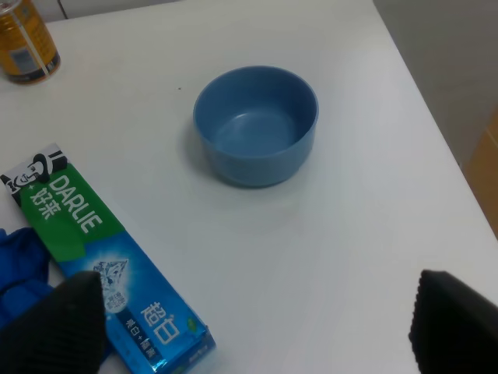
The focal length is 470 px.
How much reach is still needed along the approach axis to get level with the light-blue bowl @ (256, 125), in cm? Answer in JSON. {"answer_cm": 38.5}
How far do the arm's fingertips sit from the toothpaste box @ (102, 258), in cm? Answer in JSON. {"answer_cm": 29.2}
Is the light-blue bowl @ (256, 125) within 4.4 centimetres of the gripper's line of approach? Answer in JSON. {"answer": false}
